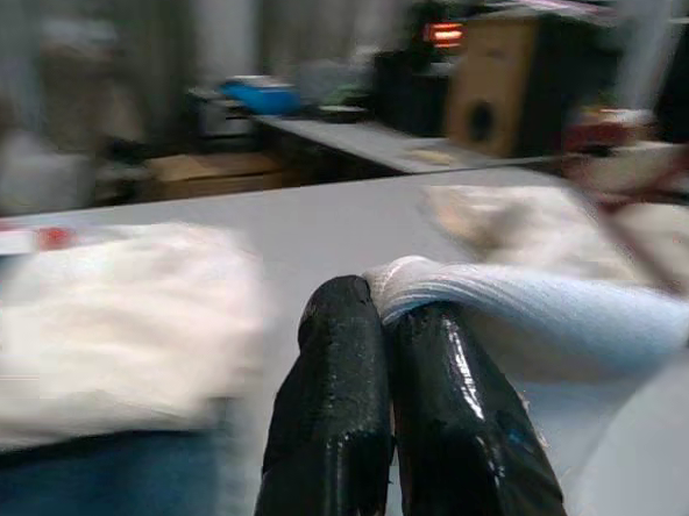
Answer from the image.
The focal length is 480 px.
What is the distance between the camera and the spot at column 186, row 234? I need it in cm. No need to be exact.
42 cm.

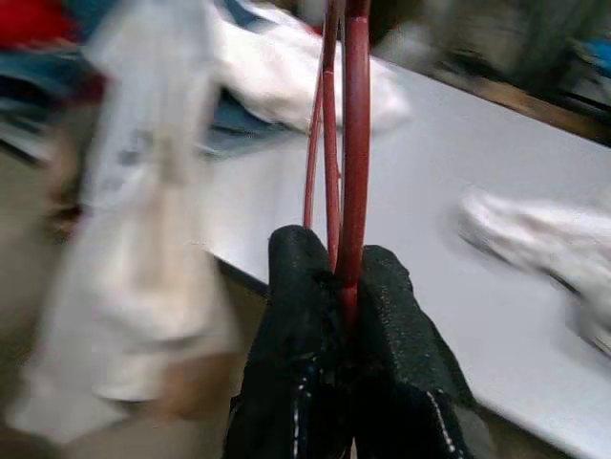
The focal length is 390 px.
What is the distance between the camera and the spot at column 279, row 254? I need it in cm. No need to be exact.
8 cm.

